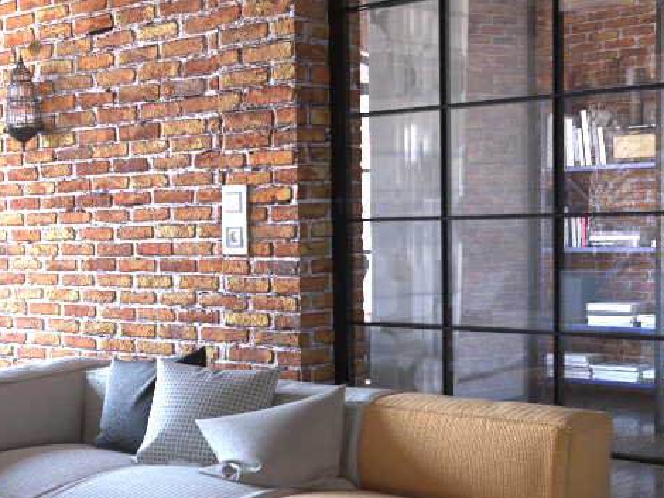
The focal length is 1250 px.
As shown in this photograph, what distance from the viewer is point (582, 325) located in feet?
13.2

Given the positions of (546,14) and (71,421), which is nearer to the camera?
(546,14)

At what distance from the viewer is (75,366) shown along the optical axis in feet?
15.7

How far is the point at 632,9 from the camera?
3892mm

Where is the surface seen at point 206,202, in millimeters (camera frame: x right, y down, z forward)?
(-476, -177, 4762)

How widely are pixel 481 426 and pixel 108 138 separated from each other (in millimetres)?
2226

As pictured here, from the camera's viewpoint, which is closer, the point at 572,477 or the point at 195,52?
the point at 572,477

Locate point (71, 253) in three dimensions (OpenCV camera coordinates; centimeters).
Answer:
(-111, 2, 528)

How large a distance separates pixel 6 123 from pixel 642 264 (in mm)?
2798

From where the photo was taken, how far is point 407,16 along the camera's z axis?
4401 millimetres

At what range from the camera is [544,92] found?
4081mm

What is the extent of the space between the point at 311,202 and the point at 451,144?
0.56m

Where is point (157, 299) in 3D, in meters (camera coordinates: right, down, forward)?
(-0.70, 0.20, 4.96)

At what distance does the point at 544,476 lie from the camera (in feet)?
11.4

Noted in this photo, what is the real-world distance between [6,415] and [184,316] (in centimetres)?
82

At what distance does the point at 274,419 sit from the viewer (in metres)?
3.83

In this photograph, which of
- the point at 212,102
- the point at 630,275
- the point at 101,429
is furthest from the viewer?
the point at 212,102

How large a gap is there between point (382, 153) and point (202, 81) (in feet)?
2.54

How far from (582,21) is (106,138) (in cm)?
204

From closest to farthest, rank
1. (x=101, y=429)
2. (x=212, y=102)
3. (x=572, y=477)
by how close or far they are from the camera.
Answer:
(x=572, y=477)
(x=101, y=429)
(x=212, y=102)

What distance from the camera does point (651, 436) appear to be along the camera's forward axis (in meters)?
3.88

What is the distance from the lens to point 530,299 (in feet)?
13.6
